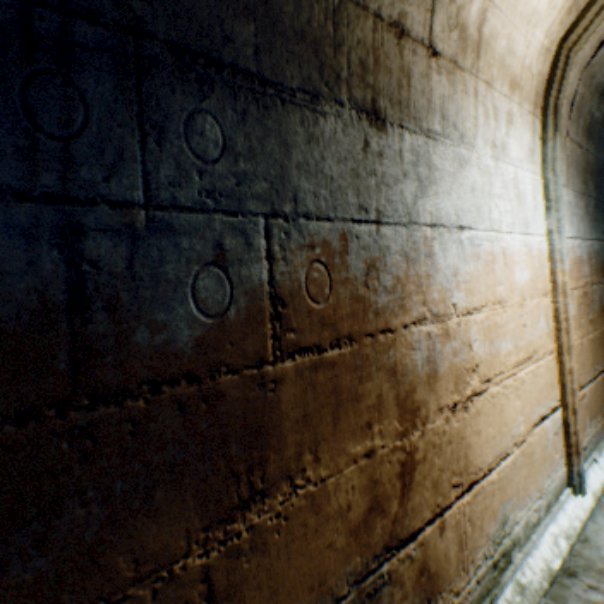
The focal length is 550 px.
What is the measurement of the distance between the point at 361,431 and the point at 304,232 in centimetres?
59

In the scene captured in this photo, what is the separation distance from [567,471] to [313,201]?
2.63m

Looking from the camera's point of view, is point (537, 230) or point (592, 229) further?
point (592, 229)

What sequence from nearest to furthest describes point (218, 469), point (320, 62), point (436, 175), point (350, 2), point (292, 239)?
point (218, 469) → point (292, 239) → point (320, 62) → point (350, 2) → point (436, 175)

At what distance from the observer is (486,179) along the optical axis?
2457 millimetres

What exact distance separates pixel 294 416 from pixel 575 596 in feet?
6.37

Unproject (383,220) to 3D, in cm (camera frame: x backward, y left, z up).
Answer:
(-171, -25, 26)

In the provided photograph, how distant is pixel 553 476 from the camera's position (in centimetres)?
304

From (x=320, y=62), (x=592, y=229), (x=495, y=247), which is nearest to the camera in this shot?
(x=320, y=62)

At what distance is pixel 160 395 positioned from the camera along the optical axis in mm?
1026

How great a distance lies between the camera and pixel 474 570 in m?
2.15

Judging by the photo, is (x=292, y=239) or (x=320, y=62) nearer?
(x=292, y=239)

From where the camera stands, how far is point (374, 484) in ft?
5.29

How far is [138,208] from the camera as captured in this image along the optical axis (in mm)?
994

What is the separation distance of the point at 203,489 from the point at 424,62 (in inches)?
65.0

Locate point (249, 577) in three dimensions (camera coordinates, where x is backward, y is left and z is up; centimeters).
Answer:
(-120, 11, -58)

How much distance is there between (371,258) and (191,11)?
33.2 inches

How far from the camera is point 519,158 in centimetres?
286

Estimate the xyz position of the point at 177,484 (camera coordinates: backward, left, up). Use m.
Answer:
(-1.05, 0.24, -0.34)

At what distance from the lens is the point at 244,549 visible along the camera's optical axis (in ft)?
3.91

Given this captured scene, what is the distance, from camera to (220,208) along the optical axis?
3.80ft

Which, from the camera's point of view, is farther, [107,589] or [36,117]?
[107,589]

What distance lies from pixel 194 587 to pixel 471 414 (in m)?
1.41
